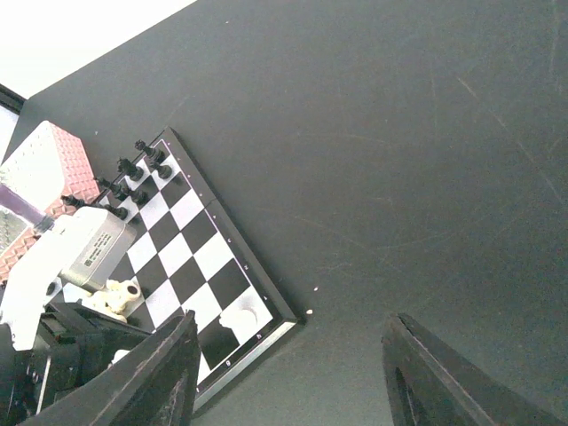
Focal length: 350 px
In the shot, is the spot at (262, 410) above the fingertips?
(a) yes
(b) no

(b) no

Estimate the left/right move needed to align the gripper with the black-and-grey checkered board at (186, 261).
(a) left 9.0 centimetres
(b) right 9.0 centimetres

(a) left 9.0 centimetres

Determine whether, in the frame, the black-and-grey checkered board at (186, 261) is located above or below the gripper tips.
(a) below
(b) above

(b) above

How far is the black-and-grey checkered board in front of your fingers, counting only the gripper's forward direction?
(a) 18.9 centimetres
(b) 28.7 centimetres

(a) 18.9 centimetres

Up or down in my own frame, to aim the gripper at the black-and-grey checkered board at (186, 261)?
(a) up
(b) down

(b) down

